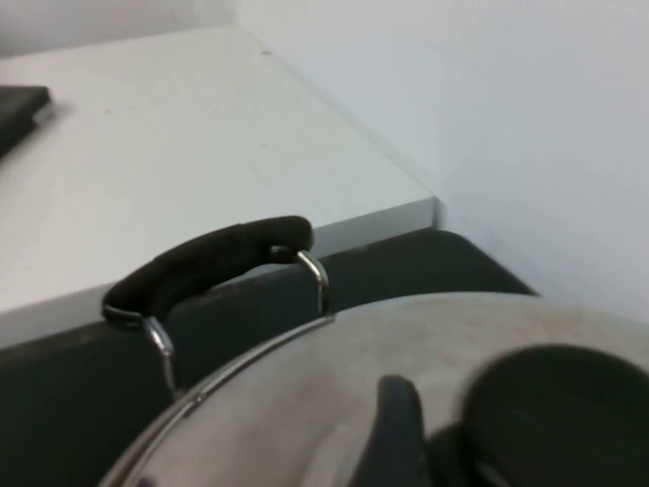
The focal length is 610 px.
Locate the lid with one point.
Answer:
[304, 406]

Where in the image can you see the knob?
[559,406]

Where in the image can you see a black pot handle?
(203, 265)

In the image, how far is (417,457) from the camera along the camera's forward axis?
0.287 ft
